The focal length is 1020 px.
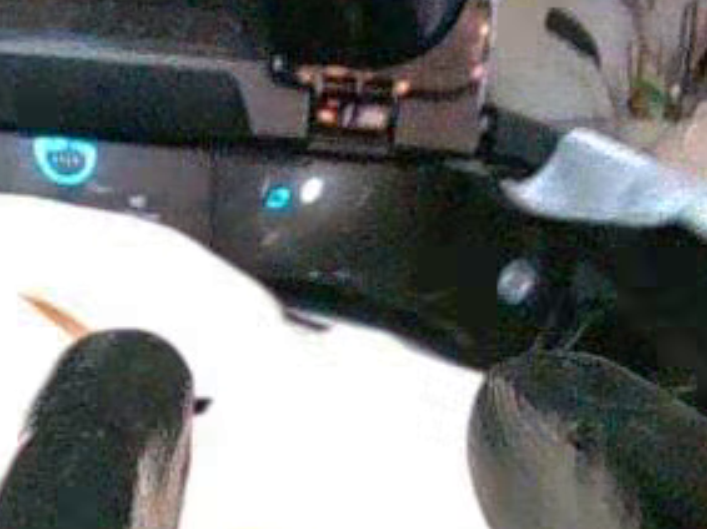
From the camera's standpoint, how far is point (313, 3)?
550 millimetres

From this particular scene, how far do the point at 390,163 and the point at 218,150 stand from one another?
97 mm

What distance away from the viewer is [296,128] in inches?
22.26

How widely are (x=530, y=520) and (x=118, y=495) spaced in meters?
0.04

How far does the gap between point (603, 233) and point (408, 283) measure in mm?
205

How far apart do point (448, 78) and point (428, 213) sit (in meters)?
0.07

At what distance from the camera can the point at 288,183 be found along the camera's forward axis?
0.57 meters

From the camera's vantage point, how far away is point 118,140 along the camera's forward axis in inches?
22.29

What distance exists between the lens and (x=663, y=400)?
0.09 metres

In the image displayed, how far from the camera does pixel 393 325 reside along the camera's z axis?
1.763ft

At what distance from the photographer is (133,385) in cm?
8.6

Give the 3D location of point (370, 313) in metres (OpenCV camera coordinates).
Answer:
(0.009, 0.027, 0.563)

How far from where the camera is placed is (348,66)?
561mm

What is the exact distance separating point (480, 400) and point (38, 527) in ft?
0.17

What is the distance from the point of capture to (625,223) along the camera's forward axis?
1.077 feet

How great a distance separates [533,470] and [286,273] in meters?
0.49

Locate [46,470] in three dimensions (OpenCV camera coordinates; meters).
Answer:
(-0.022, 0.015, 0.070)

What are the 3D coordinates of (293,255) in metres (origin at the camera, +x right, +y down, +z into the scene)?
(-0.035, -0.005, 0.575)
